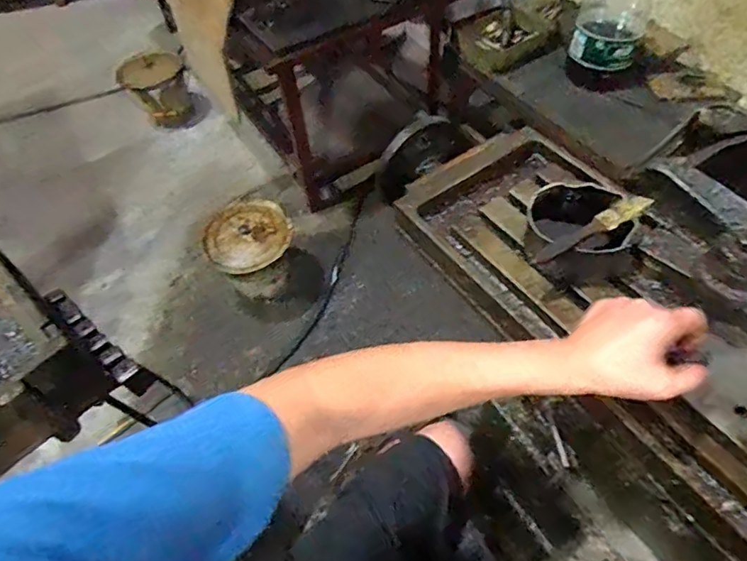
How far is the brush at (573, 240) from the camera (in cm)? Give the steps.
Opposite edges: (533, 258), (653, 200)
True span across the view ≈ 13.8 cm
Span in the image = √((653 - 533)² + (258 - 200)²) = 133 px
Focal length ≈ 520 px
Distance = focal length · true span / span in the image = 520 · 13.8 / 133 = 54.0 cm
